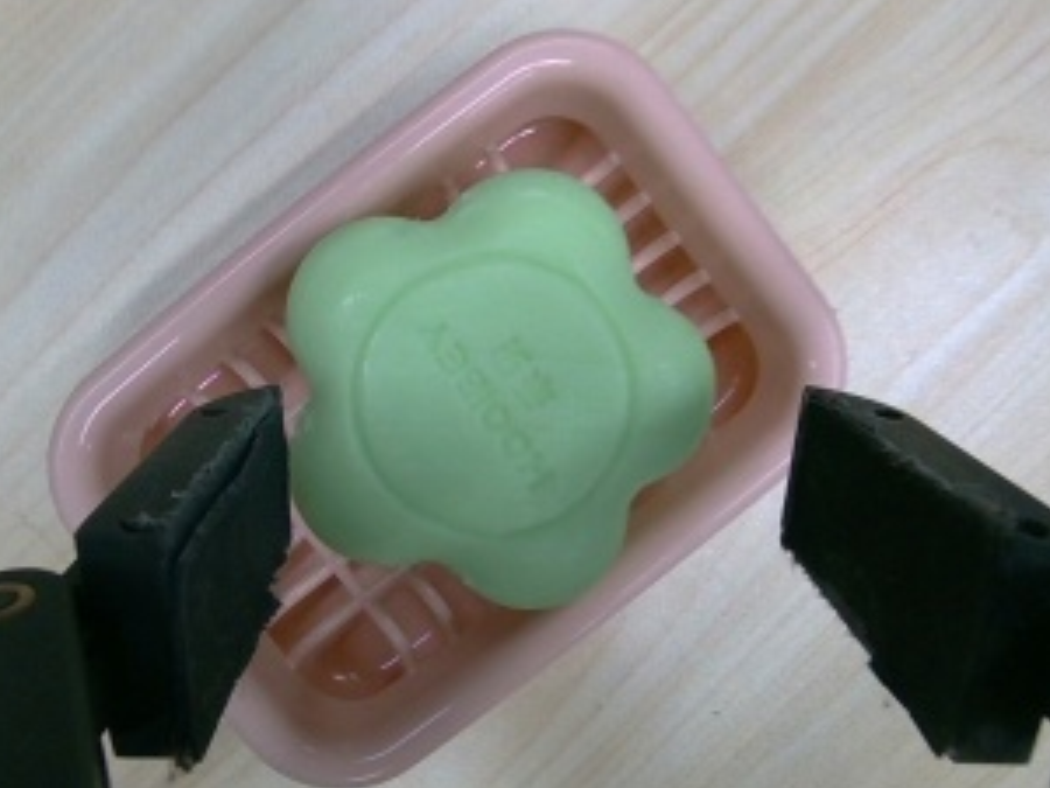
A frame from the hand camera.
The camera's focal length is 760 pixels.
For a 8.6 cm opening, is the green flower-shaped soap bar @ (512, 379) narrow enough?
yep
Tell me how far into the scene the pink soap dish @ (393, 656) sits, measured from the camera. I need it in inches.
5.6
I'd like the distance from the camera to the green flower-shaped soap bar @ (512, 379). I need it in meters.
0.104
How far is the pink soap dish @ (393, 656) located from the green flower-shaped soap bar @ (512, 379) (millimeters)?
67
